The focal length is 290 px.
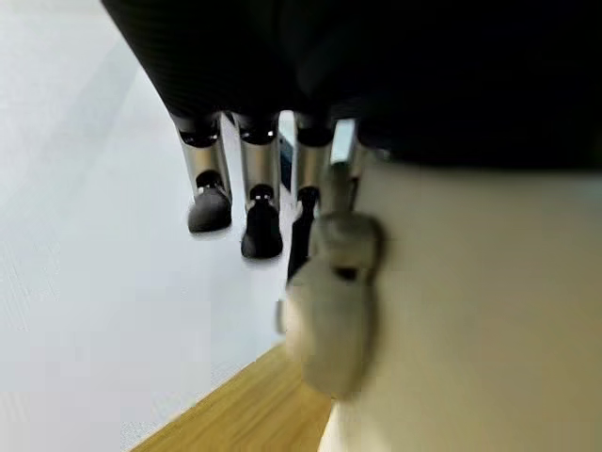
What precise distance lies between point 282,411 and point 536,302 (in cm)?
12.8

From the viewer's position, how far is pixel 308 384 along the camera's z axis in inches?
2.99

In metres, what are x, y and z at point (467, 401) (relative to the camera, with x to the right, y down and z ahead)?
(0.031, 0.030, 0.057)

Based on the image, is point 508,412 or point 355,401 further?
point 355,401

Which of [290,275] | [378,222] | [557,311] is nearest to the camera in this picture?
[557,311]

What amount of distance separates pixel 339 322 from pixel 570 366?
43 mm

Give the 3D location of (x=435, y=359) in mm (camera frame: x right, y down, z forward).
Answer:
(26, 24, 61)

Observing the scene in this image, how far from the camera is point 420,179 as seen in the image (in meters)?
0.061

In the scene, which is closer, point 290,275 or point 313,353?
point 313,353

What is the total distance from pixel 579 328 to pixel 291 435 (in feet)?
0.416

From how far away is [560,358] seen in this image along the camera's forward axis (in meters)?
0.046

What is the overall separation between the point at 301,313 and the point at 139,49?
7.7 centimetres

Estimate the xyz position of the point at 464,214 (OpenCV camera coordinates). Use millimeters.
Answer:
(30, -6, 56)

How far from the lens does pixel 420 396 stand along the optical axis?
6.5 centimetres

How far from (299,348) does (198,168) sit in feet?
0.295

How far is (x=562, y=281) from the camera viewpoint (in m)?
0.046

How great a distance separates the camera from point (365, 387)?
7.2 centimetres

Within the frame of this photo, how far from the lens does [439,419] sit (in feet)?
0.204

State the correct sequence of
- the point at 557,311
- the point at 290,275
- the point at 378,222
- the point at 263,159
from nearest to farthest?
the point at 557,311, the point at 378,222, the point at 290,275, the point at 263,159

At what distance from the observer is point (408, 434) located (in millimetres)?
68

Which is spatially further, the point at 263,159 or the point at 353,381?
the point at 263,159

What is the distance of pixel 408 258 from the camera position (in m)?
0.061
